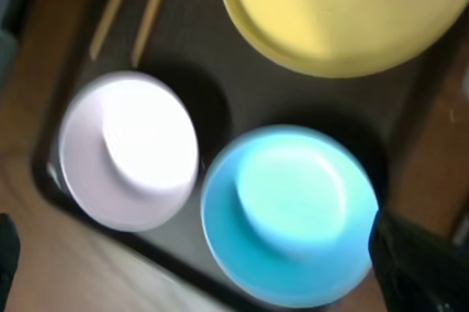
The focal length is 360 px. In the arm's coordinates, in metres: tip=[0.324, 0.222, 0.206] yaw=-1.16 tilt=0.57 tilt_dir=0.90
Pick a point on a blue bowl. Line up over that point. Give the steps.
Blue bowl: pixel (296, 264)
Spot straight below the gripper: (258, 173)
Gap right in the picture ≈ 0.029 m
Gap up in the picture ≈ -0.069 m
Picture right, in the arm's axes = (cos(yaw), sin(yaw)) = (cos(-1.16), sin(-1.16)) = (0.399, -0.917)
Picture up, in the arm's axes = (-sin(yaw), cos(yaw)) = (0.917, 0.399)
Move = gap right × picture right + gap up × picture up = 0.029 × (0.399, -0.917) + (-0.069) × (0.917, 0.399) = (-0.052, -0.054) m
Goal = tip + move = (0.324, 0.222) + (-0.052, -0.054) = (0.272, 0.168) m
Length of the move = √((-0.052)² + (-0.054)²) = 0.075 m
Lined up to begin with (within 0.02 m)? 0.075 ≥ 0.02, so no
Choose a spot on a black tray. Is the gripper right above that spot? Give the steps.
Black tray: pixel (367, 109)
Spot straight below the gripper: (258, 173)
Gap right in the picture ≈ 0.082 m
Gap up in the picture ≈ 0.051 m
Picture right, in the arm's axes = (cos(yaw), sin(yaw)) = (cos(-1.16), sin(-1.16)) = (0.399, -0.917)
Picture up, in the arm's axes = (-sin(yaw), cos(yaw)) = (0.917, 0.399)
Move = gap right × picture right + gap up × picture up = 0.082 × (0.399, -0.917) + 0.051 × (0.917, 0.399) = (0.079, -0.055) m
Goal = tip + move = (0.324, 0.222) + (0.079, -0.055) = (0.403, 0.167) m
Length of the move = √(0.079² + (-0.055)²) = 0.096 m
Lined up (within 0.02 m)? 0.096 ≥ 0.02, so no
